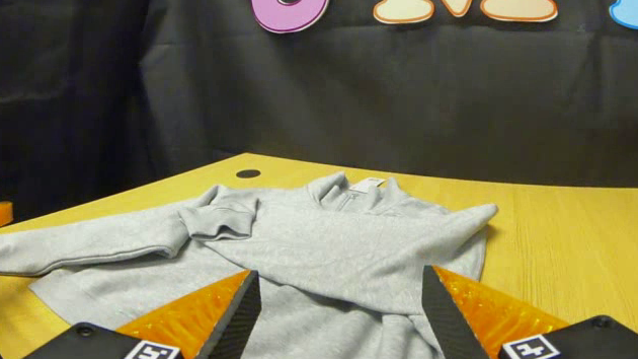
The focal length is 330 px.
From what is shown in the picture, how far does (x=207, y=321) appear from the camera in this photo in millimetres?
106

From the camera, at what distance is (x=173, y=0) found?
806 millimetres

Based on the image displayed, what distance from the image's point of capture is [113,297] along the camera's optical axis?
10.56 inches

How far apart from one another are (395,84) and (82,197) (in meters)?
0.98

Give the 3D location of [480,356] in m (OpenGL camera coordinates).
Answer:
(0.048, -0.066, -0.078)

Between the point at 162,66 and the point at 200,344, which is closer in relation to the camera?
the point at 200,344

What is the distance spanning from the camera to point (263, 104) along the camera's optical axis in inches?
30.54

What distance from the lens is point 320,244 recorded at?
0.37m

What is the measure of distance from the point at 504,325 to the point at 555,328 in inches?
0.77

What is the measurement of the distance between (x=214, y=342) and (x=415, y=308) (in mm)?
195

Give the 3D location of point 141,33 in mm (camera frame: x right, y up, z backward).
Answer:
(-603, 507, -843)

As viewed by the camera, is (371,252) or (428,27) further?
(428,27)

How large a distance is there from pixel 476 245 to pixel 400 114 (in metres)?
0.37

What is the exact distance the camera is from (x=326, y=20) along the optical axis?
0.61 metres

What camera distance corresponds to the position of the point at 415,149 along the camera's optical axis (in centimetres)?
62.4

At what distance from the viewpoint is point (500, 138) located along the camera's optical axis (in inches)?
20.65

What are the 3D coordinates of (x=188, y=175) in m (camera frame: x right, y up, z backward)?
(-0.290, 0.000, -0.681)

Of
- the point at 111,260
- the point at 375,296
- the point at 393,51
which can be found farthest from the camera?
the point at 393,51

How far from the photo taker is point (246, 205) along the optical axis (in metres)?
0.47

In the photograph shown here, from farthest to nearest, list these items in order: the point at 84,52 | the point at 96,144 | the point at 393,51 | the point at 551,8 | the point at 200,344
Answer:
the point at 96,144 > the point at 84,52 > the point at 393,51 > the point at 551,8 > the point at 200,344

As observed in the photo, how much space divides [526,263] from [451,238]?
0.323ft

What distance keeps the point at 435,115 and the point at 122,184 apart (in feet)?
3.26
